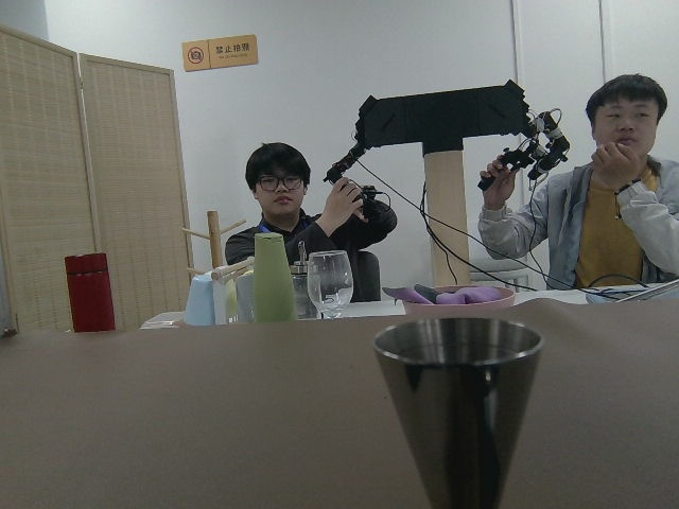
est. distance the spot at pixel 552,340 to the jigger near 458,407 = 45.4 cm
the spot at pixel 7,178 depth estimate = 154.4 cm
